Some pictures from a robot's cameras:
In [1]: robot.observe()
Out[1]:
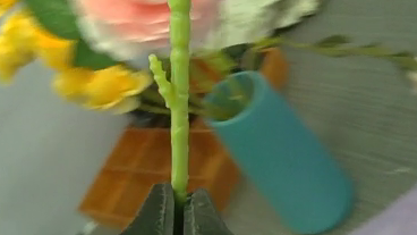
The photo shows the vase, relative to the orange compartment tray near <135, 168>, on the right.
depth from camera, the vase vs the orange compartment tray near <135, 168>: closer
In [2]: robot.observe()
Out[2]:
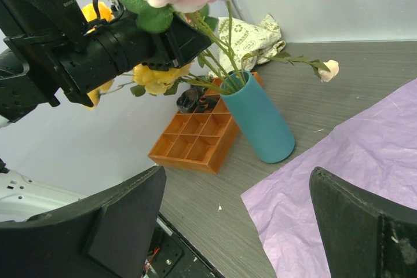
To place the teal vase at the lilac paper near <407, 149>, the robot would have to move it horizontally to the right in the image.
